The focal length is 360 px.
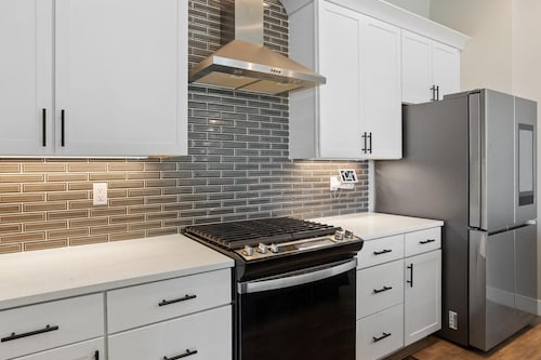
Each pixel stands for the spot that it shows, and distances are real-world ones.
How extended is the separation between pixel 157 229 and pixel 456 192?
81.9 inches

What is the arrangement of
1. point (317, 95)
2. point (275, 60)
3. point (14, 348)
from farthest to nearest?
point (317, 95)
point (275, 60)
point (14, 348)

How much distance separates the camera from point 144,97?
1687mm

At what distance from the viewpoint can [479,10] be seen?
3.58 metres

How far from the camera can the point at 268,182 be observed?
2573 mm

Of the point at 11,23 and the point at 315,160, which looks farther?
the point at 315,160

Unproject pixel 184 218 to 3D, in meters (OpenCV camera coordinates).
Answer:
(-0.53, 0.24, 2.21)

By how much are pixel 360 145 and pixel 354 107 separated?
27 centimetres

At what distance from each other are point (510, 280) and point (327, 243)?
1750 mm

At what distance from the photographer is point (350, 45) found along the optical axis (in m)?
2.58

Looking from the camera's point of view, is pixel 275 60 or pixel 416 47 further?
pixel 416 47

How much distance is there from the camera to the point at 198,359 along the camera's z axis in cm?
154

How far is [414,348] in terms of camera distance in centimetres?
271

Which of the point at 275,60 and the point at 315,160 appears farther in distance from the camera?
the point at 315,160

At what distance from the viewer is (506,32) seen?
341 centimetres

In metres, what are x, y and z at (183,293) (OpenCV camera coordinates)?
(-0.37, 0.47, 1.50)

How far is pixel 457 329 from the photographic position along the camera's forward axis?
273 centimetres

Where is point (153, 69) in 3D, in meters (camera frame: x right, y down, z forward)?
(-0.57, -0.53, 1.71)

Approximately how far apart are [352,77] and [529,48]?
189cm

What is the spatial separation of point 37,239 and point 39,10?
1054 mm

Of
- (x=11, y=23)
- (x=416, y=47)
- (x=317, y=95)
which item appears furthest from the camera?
(x=416, y=47)

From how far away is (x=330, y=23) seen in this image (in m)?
2.47

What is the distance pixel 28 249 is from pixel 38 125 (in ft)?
2.18
